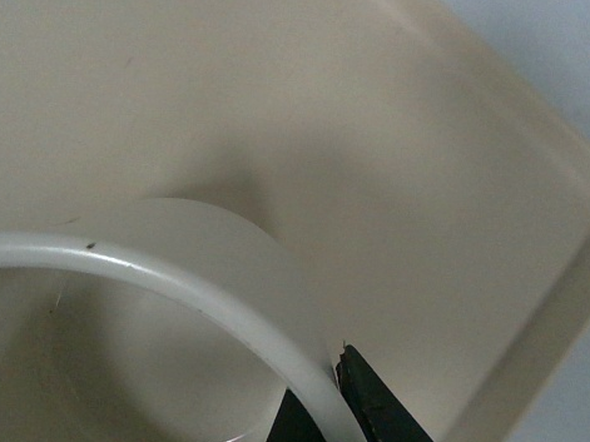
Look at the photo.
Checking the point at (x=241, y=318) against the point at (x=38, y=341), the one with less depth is the point at (x=241, y=318).
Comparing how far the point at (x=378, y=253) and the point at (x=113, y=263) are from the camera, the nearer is the point at (x=113, y=263).
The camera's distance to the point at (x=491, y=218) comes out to 19.3 centimeters.
